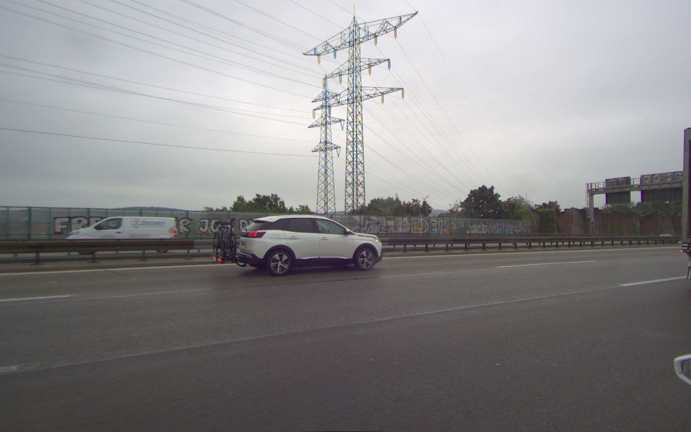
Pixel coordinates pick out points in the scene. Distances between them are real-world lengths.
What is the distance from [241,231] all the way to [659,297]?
924 centimetres

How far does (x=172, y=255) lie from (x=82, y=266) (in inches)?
160

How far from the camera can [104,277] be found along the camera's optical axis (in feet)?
28.1

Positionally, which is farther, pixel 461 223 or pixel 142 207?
pixel 461 223

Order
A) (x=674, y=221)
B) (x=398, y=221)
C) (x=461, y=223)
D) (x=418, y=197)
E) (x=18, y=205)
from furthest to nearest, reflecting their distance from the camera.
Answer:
(x=418, y=197) > (x=461, y=223) > (x=398, y=221) > (x=18, y=205) > (x=674, y=221)

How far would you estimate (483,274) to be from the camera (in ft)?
32.7

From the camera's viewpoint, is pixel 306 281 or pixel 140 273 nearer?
pixel 306 281

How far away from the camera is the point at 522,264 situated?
12552 millimetres

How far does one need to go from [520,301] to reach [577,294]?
181 cm

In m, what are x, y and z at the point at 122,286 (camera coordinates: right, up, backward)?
(-4.86, -1.41, -7.64)

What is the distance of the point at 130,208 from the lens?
28413 mm

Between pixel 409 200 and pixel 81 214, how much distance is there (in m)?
39.8

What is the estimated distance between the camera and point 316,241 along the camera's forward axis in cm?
1003

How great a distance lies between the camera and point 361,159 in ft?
220

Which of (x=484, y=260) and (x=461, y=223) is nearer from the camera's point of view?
(x=484, y=260)

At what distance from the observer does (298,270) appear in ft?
31.6

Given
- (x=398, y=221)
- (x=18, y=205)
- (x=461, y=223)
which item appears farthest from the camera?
(x=461, y=223)

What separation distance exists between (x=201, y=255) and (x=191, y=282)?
2.12ft

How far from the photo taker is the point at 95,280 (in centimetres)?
827

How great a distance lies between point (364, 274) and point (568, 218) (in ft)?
205

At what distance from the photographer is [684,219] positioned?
8.43 m

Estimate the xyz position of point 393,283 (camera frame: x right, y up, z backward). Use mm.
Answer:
(1068, -1478, -8433)

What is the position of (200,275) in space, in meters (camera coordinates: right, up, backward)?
(-3.53, -1.30, -8.48)
